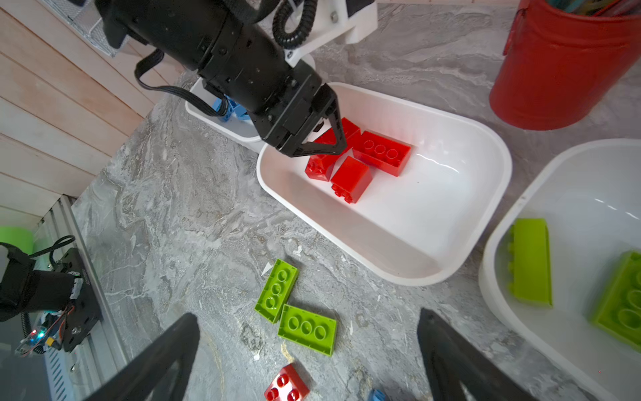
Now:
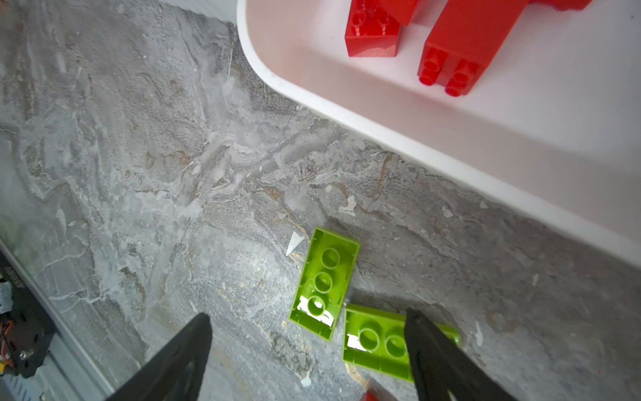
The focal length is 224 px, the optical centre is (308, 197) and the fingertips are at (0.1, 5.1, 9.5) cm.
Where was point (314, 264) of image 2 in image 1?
[273, 279]
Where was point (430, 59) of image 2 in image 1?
[334, 187]
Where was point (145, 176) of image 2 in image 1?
[193, 222]
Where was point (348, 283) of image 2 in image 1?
[289, 292]
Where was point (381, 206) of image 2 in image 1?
[313, 252]
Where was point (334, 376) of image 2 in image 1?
[273, 353]
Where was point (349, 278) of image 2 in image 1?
[290, 289]
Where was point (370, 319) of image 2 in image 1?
[296, 312]
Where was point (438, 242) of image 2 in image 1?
[337, 274]
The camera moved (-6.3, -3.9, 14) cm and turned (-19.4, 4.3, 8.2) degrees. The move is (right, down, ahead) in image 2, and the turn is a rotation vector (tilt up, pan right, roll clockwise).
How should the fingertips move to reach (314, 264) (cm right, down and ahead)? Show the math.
In image 1: (273, 279)
Lens distortion: small, but non-square pixels can throw off triangulation
Estimated depth: about 15.3 cm
Right of the camera: about 0.4 cm
Down from the camera: about 4.2 cm
Offset = (right, down, depth) - fingertips = (0.4, 4.2, 15.3) - (0.1, 5.1, 9.5) = (0.3, -0.9, 5.8) cm
Is that point where the fingertips would close? no
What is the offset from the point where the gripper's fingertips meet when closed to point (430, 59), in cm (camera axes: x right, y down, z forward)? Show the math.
In image 1: (334, 187)
Lens distortion: small
Corrected for the turn = (334, 187) rotated by (19.4, -4.3, -8.2) degrees = (311, 104)
Parallax in x = 311 - 430 = -119 px
Pixels from centre = 311 - 308 = 3 px
Depth = (focal length * move right - pixels from centre * move ahead) / parallax = (224 * (-6.3) - 3 * 14) / (-119) = (-1411.2 - 42) / (-119) = -1453.2 / (-119) = 12.2 cm
Right of the camera: about 6.6 cm
Down from the camera: about -7.0 cm
Offset = (right, down, depth) - fingertips = (6.6, -7.0, 12.2) - (0.1, 5.1, 9.5) = (6.5, -12.1, 2.7) cm
Is that point where the fingertips would close? no
